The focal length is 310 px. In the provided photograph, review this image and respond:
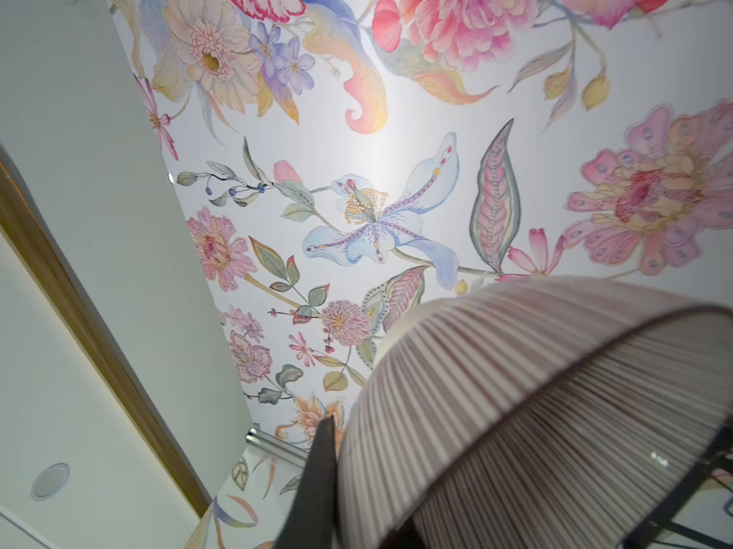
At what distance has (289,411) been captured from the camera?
0.762 meters

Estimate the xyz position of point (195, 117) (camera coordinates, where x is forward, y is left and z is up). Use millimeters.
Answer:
(424, 251, 215)

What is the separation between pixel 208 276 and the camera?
610mm

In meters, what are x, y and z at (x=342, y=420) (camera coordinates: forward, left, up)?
(0.696, 0.056, -0.303)

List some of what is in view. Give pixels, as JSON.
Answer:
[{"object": "upside-down pink-brown ribbed bowl", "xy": [535, 403]}]

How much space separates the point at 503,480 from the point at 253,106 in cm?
43.3

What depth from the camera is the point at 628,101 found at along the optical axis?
0.275 m

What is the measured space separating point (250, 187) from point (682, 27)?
0.472 metres

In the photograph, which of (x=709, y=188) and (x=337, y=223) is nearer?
(x=709, y=188)

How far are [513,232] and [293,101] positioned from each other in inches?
11.79

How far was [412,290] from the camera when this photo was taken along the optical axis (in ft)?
1.494

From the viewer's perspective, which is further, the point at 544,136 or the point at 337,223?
the point at 337,223

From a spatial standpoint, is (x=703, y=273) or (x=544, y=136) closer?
(x=544, y=136)

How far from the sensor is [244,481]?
2.601 ft

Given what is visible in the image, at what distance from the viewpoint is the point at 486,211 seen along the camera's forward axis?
363 millimetres

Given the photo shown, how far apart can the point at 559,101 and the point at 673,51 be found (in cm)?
7.4

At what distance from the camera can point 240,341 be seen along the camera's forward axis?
0.687m

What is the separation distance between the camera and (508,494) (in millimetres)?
122
